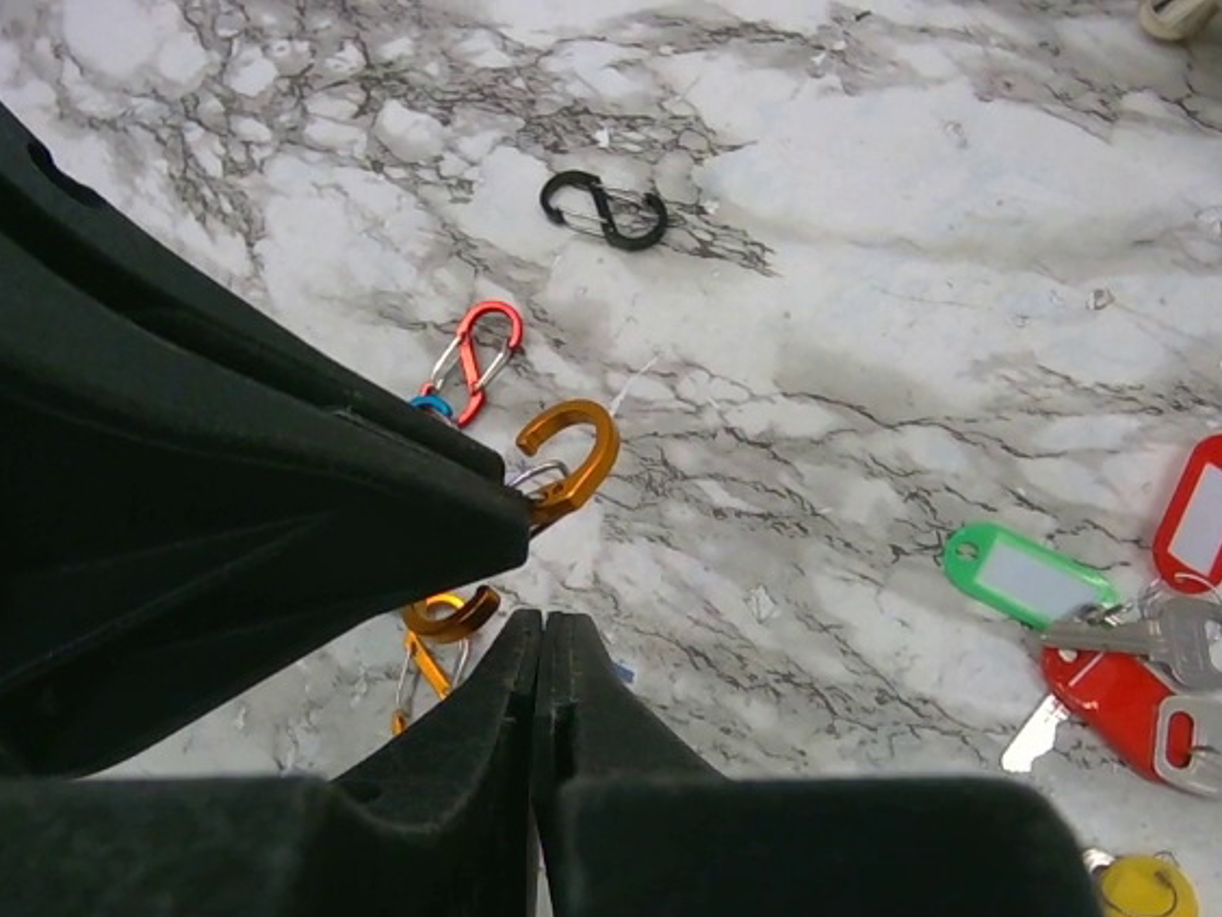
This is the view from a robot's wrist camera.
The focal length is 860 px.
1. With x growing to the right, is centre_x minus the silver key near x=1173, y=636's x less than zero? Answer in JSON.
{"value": "yes"}
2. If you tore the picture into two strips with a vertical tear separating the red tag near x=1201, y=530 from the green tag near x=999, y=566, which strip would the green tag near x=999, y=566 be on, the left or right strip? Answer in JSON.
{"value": "left"}
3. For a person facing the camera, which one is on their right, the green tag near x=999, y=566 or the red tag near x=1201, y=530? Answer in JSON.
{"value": "the green tag"}
